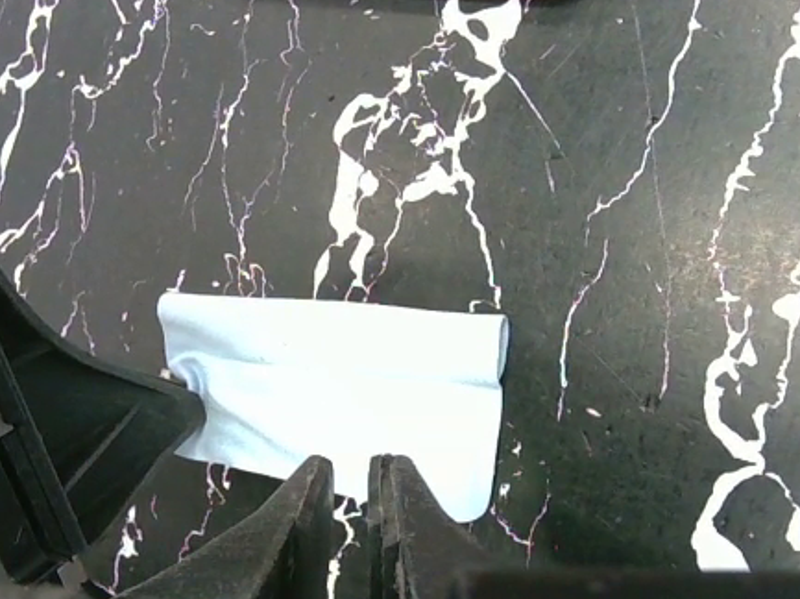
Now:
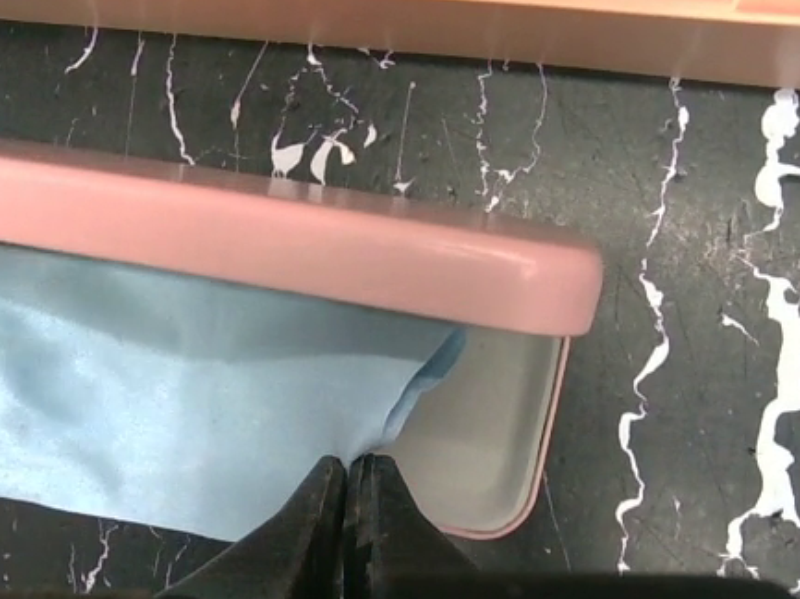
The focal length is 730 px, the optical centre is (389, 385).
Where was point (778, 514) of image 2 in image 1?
out of view
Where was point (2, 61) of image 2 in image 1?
out of view
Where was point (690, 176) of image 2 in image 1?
out of view
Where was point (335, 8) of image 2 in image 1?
out of view
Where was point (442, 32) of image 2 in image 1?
out of view
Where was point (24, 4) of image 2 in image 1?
out of view
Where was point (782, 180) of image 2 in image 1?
out of view
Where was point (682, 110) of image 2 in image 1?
out of view
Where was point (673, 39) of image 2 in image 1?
out of view
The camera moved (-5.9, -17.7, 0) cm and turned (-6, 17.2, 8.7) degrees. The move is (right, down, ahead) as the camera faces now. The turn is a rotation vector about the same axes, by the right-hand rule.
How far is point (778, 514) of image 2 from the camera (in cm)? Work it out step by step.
Same point in image 1: out of view, so can't triangulate
Depth by eye ≈ 19.1 cm
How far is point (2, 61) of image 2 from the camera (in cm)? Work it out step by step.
Same point in image 1: out of view, so can't triangulate
Depth by eye ≈ 21.4 cm
